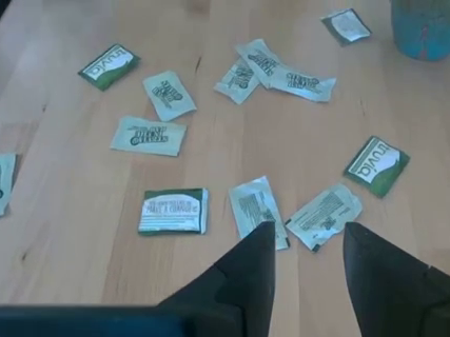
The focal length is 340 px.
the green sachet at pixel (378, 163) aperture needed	40mm
